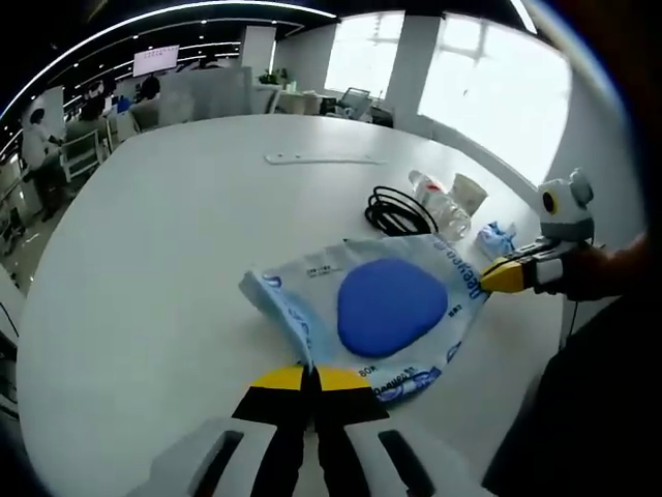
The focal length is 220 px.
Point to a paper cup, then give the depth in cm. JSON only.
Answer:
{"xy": [469, 192], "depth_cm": 30.2}

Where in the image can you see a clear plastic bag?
[393, 311]

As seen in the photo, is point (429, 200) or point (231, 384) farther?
point (429, 200)

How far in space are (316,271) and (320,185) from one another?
0.661 ft

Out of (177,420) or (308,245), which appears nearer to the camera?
(177,420)

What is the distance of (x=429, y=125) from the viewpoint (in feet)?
6.78

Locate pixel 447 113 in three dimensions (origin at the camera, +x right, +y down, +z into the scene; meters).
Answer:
(1.511, -1.816, 1.900)

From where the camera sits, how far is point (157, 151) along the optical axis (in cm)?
41.9

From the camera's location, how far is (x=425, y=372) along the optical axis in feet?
0.44

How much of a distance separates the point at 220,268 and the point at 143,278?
9.7 centimetres

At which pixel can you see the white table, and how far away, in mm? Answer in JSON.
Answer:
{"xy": [155, 259], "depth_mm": 195}

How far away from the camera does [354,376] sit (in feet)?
0.30

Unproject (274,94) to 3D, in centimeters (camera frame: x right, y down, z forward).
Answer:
(-29.6, -99.1, 99.8)

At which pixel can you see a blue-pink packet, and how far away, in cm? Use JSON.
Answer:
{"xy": [497, 238], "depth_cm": 28.6}

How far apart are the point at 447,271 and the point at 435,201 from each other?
168 mm

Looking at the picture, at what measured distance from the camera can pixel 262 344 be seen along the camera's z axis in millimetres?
158

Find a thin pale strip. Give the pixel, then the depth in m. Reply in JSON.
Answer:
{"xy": [323, 157], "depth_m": 0.403}

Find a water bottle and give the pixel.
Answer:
[440,202]

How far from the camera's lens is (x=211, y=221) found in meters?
0.25

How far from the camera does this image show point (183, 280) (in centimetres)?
18.5

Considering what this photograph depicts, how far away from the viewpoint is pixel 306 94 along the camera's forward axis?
298.0cm

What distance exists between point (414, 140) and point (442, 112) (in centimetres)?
217.5
